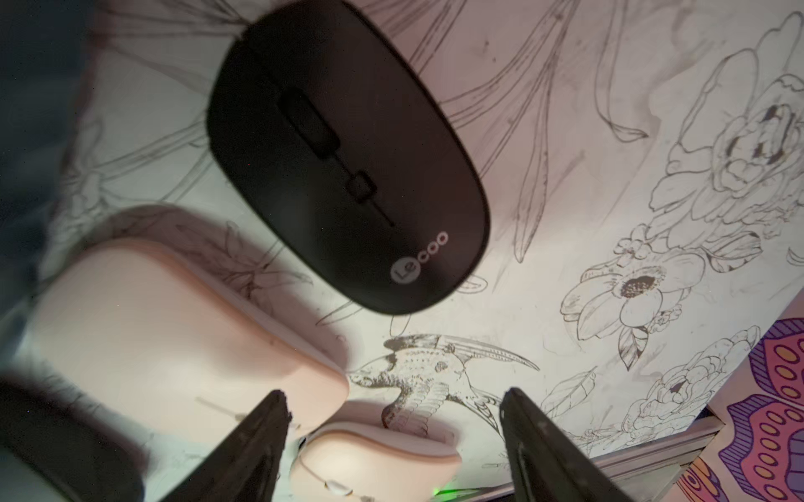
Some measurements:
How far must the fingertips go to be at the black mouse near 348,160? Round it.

around 8 centimetres

